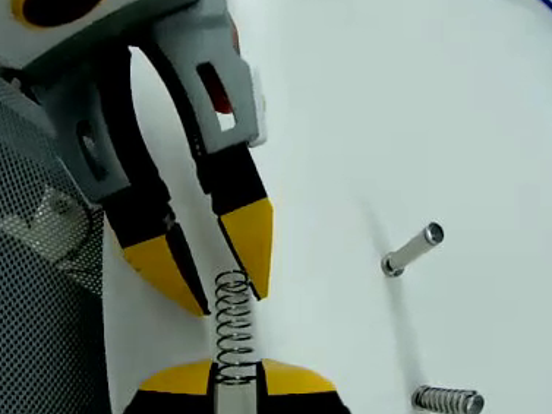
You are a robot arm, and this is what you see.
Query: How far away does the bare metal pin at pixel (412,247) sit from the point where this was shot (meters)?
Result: 0.160
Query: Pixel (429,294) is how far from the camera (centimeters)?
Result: 18.7
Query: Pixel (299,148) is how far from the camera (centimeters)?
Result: 23.4
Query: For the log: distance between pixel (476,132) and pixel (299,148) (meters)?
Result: 0.194
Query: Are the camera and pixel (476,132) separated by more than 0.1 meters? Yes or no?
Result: yes
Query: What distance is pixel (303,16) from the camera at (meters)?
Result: 0.334
